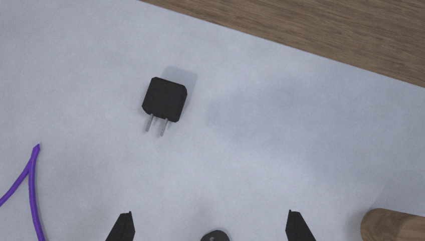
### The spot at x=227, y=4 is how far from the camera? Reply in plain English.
Estimated at 1.276 m.

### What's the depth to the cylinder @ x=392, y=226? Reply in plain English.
Maybe 0.198 m.

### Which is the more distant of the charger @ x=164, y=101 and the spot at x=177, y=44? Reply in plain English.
The spot at x=177, y=44 lies farther out.

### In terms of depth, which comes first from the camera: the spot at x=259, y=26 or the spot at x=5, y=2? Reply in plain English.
the spot at x=5, y=2

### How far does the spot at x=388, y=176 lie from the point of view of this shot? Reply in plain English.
Maybe 0.241 m.

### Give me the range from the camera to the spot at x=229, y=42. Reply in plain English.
It's 0.256 m away.

